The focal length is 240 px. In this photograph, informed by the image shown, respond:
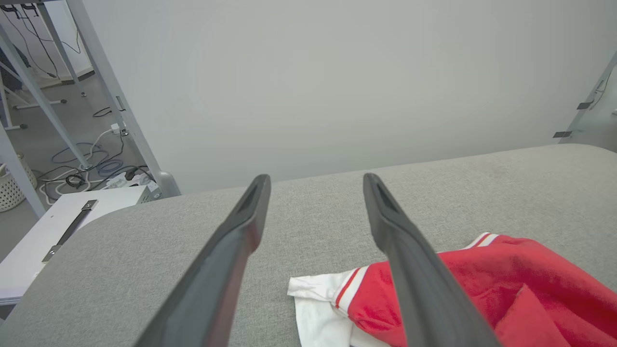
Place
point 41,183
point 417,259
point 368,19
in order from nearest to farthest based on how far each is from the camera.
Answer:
point 417,259, point 368,19, point 41,183

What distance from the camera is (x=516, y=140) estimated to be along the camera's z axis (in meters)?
0.660

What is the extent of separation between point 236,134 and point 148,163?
24.8 cm

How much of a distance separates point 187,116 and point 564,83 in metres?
0.930

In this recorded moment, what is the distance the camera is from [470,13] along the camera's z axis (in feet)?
1.476

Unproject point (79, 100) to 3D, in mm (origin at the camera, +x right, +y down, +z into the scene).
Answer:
(-1769, -512, 1774)

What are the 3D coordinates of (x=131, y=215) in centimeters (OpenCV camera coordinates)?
(-27.1, 7.7, 36.1)

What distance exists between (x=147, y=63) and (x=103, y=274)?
389mm

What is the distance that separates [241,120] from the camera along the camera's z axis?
550 millimetres

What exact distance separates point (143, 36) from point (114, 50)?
7.0 centimetres

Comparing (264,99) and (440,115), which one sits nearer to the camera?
(264,99)

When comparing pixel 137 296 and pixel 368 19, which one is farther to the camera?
pixel 368 19

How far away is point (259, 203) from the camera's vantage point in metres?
0.088

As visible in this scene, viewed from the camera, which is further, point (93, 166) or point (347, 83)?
point (93, 166)

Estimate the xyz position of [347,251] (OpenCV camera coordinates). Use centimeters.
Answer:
(4.9, 10.2, 27.7)

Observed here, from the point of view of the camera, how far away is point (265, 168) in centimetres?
63.7

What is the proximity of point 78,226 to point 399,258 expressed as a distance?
80.3cm

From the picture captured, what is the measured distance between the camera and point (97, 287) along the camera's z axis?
0.257 meters

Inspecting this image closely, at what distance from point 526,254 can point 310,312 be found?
20.1 cm

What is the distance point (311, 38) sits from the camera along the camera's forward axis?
45.7 centimetres

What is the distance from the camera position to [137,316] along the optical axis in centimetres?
22.9

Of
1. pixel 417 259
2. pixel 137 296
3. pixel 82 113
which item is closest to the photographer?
pixel 417 259

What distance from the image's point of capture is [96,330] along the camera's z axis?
0.220 metres
